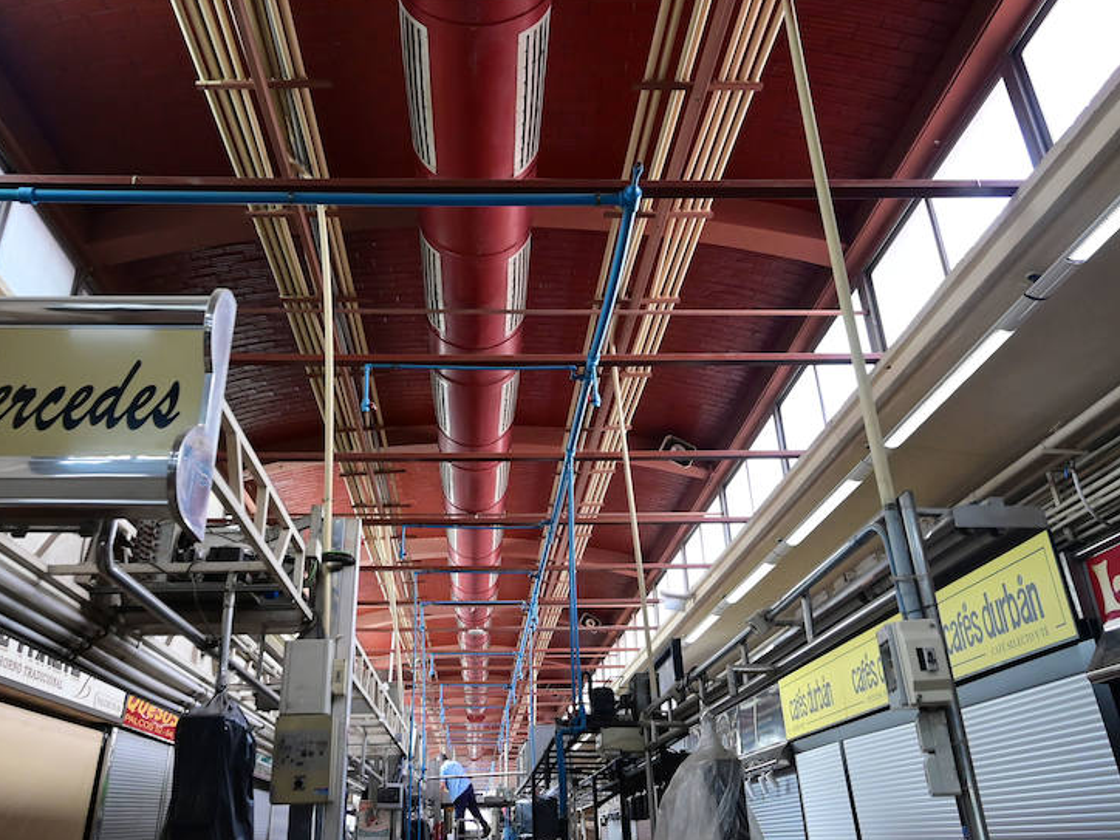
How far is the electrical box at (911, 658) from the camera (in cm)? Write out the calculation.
Edge pixels: (917, 618), (916, 709)
Actual size ≈ 24.7 cm
Size in pixels = sqrt((917 - 916)^2 + (709 - 618)^2) = 91 px
Focal length ≈ 870 px
Distance from the camera = focal length * actual size / size in pixels = 870 * 24.7 / 91 = 236.1 cm
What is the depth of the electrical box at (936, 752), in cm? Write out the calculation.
Edge pixels: (929, 708), (946, 797)
Actual size ≈ 23.9 cm
Size in pixels = sqrt((946 - 929)^2 + (797 - 708)^2) = 91 px
Distance from the camera = focal length * actual size / size in pixels = 870 * 23.9 / 91 = 228.5 cm
